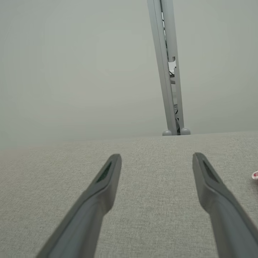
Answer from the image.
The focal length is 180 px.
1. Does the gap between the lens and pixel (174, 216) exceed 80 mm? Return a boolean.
true
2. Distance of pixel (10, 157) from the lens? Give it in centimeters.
50.4 cm
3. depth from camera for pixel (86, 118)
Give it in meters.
0.778 m
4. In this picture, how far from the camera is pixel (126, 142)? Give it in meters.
0.422 m
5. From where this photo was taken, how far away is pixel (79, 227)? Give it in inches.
2.4 in
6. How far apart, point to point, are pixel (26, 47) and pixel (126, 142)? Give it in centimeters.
56.4 cm
